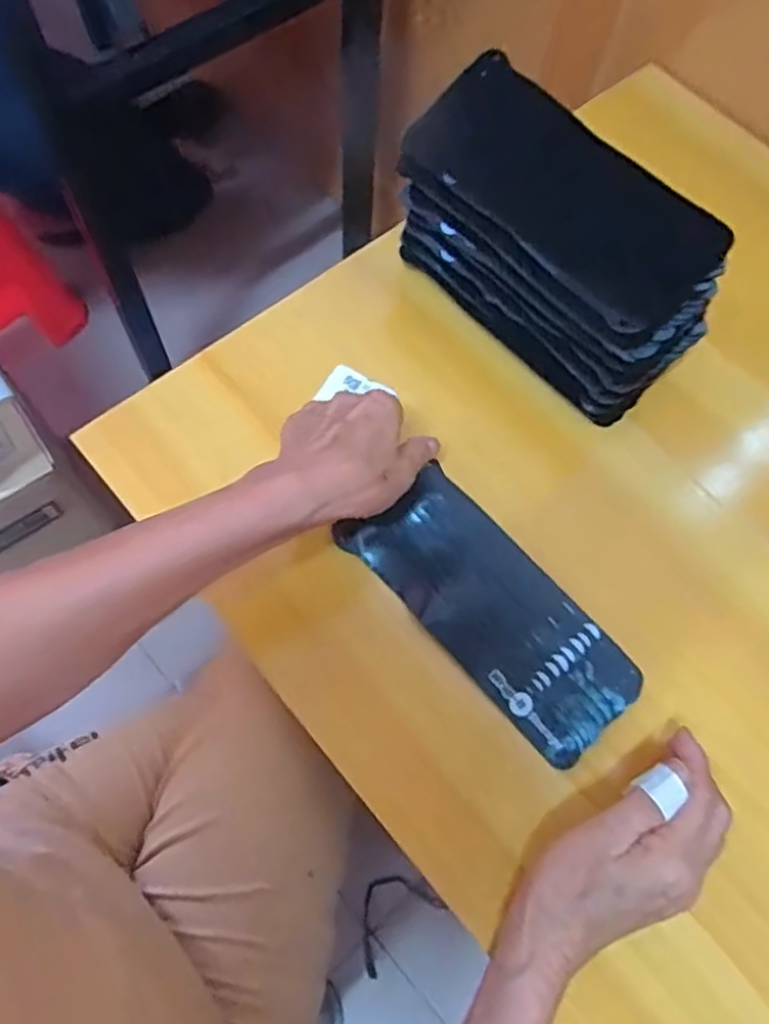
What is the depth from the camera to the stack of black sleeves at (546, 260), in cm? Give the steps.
Edge pixels: (421, 114), (690, 348)
True size across the line of sight: about 23.5 cm
Apparent size = sqrt((690 - 421)^2 + (348 - 114)^2) = 357 px
Focal length: about 710 px
Distance = focal length * true size / apparent size = 710 * 23.5 / 357 = 46.7 cm
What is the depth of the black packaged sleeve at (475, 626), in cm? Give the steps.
Edge pixels: (391, 506), (606, 728)
True size across the line of sight: about 19.1 cm
Apparent size = sqrt((606 - 391)^2 + (728 - 506)^2) = 309 px
Distance = focal length * true size / apparent size = 710 * 19.1 / 309 = 43.9 cm
